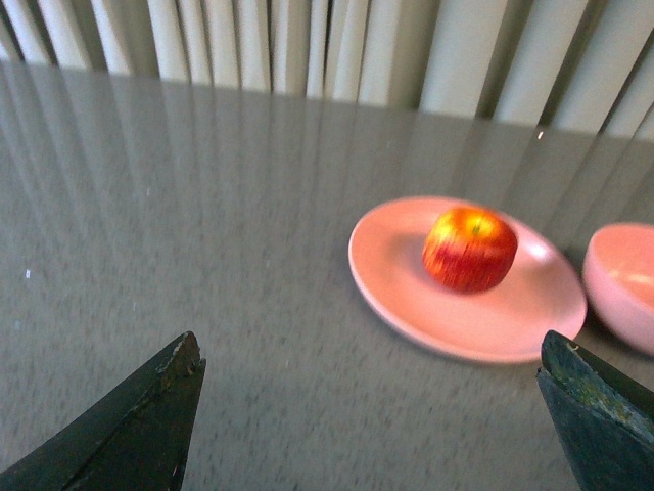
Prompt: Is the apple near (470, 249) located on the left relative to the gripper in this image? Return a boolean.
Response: false

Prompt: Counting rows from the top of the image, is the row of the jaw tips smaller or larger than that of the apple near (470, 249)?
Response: larger

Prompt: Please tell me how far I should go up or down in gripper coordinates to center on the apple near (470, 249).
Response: down: 8.1 cm

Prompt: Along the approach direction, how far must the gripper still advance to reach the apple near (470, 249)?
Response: 18.6 cm

